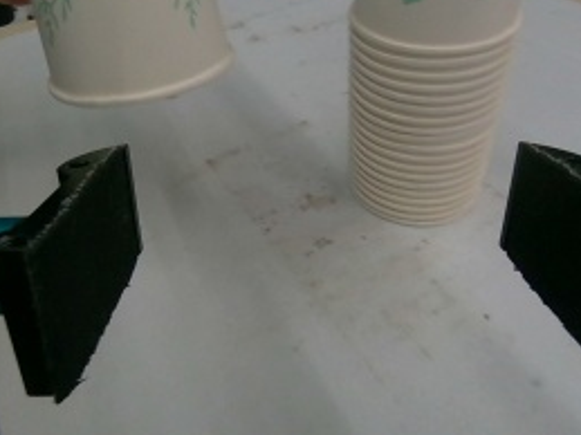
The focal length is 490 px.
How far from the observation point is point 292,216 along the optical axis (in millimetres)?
264

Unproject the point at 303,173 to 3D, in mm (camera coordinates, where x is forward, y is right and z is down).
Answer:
(288, 8, -26)

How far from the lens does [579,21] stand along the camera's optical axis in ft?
1.300

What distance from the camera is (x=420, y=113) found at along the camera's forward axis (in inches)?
8.05

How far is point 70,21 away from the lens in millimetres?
150

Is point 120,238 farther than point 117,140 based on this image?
No

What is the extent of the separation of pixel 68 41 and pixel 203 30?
1.72 inches

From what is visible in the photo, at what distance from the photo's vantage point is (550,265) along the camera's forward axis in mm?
96

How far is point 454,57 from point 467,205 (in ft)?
0.294

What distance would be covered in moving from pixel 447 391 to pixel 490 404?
16 millimetres

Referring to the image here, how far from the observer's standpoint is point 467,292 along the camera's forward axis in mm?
221

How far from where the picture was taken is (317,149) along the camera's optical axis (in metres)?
0.305

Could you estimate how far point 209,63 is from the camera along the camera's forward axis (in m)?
0.168

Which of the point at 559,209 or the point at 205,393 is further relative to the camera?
the point at 205,393

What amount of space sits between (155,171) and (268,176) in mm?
71

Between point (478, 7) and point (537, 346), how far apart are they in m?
0.135

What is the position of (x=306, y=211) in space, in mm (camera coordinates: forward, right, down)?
(266, 8, -3)

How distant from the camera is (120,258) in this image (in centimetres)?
10.1

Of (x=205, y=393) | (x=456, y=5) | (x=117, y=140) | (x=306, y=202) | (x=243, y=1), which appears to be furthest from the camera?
(x=243, y=1)

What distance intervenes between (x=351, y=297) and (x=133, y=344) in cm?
9.9

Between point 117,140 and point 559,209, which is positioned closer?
point 559,209

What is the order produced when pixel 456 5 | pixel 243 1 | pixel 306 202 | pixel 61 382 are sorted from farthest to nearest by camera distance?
pixel 243 1 → pixel 306 202 → pixel 456 5 → pixel 61 382

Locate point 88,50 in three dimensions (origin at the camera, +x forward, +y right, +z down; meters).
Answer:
(0.154, -0.065, -0.054)
